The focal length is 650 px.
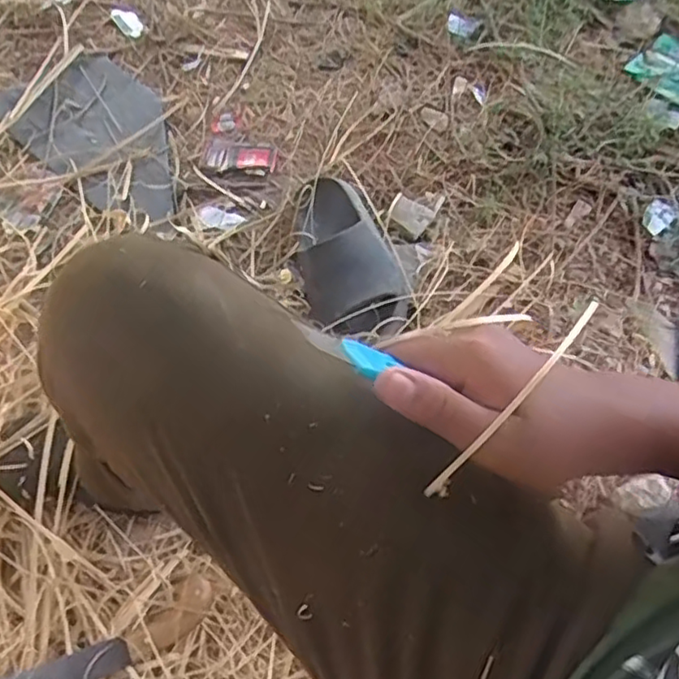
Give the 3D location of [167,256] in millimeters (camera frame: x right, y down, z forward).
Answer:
(-91, -44, 343)

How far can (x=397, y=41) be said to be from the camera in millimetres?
1013

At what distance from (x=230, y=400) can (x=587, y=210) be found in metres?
0.729

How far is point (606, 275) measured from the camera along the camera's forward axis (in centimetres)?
85.2

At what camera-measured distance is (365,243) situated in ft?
2.585

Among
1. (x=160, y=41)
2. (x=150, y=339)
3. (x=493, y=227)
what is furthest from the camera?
(x=160, y=41)

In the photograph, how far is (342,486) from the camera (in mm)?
326

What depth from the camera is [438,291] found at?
0.830 meters

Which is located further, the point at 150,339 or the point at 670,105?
the point at 670,105

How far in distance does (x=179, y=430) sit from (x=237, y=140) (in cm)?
71.6

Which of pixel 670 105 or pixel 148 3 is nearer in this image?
pixel 670 105

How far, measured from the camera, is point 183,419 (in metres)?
0.321

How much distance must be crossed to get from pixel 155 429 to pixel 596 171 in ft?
2.558

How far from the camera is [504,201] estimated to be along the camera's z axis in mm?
881

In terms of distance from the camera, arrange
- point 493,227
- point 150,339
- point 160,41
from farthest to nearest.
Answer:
point 160,41, point 493,227, point 150,339

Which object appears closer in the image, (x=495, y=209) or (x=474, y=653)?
(x=474, y=653)

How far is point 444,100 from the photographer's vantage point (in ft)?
3.161

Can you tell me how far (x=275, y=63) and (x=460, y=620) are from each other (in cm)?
90.3

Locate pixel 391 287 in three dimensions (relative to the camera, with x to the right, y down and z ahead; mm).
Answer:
(64, -63, 784)

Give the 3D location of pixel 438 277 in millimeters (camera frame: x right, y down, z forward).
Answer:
(125, -78, 815)

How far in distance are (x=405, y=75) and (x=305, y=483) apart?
827 mm

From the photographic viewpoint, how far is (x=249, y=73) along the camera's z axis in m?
1.002

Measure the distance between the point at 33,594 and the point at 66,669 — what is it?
87 millimetres
